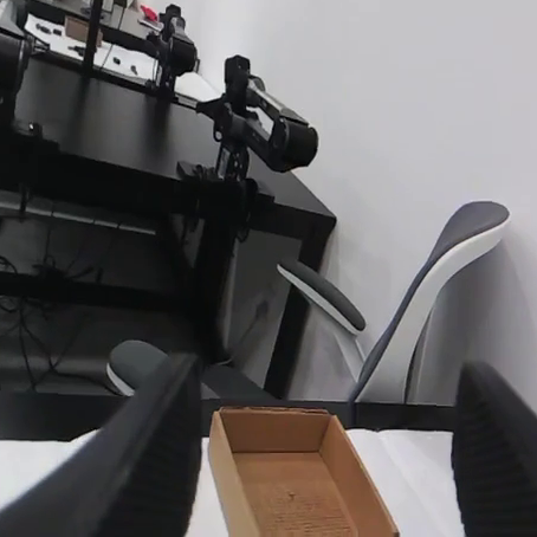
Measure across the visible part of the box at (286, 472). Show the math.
True size ≈ 12.3 cm
Opposite edges: (213, 472), (367, 472)
Apparent size = 367 - 213 = 154 px
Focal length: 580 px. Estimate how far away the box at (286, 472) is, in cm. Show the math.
Distance = focal length * true size / apparent size = 580 * 12.3 / 154 = 46.3 cm
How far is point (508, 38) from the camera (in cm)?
82.6
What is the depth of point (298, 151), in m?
0.984
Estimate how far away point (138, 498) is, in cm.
8.6
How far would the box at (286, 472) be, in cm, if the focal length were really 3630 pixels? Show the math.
Distance = focal length * true size / apparent size = 3630 * 12.3 / 154 = 289.9 cm
